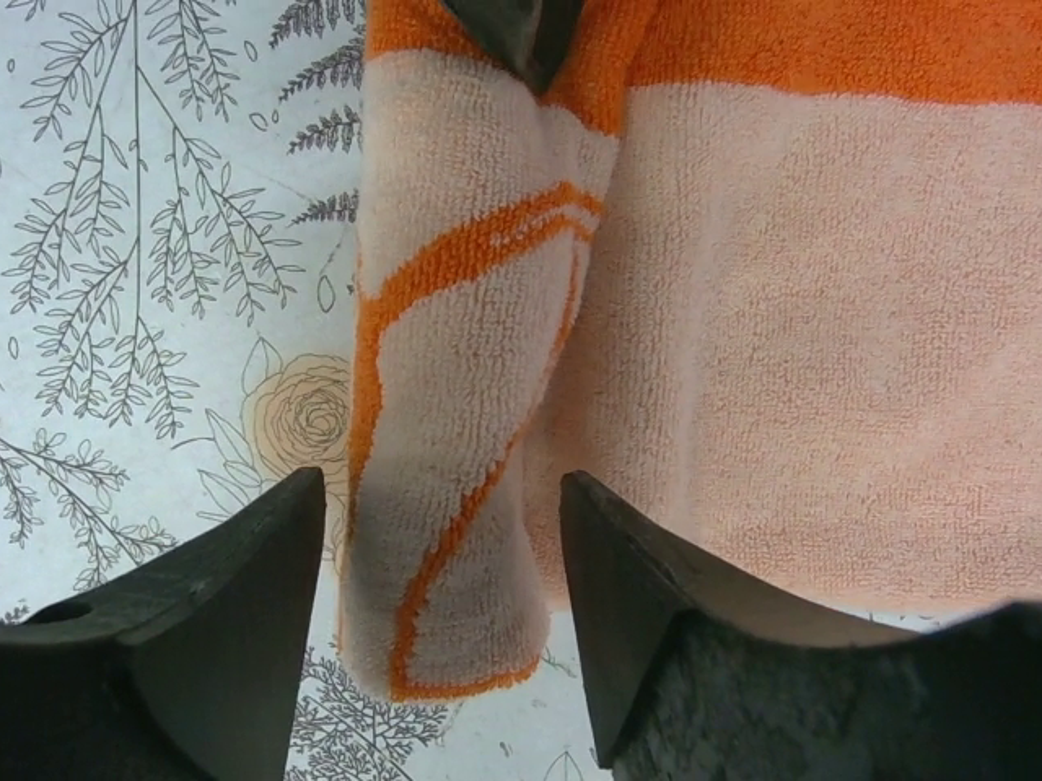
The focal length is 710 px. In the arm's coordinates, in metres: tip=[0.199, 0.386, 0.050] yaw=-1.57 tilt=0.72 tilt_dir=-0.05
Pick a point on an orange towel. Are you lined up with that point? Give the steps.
Orange towel: at (741, 269)
Where the gripper would land, going straight down: (440, 481)
Gap right in the image ≈ 0.074 m
Gap up in the image ≈ 0.045 m
Image right, in the arm's axes = (cos(yaw), sin(yaw)) = (cos(-1.57), sin(-1.57)) = (0.001, -1.000)
Image up, in the arm's axes = (-sin(yaw), cos(yaw)) = (1.000, 0.001)
Move = gap right × image right + gap up × image up = 0.074 × (0.001, -1.000) + 0.045 × (1.000, 0.001) = (0.045, -0.074) m
Goal = tip + move = (0.199, 0.386) + (0.045, -0.074) = (0.244, 0.312) m
Length of the move = √(0.045² + (-0.074)²) = 0.087 m
Lined up (within 0.02 m)? 0.087 ≥ 0.02, so no
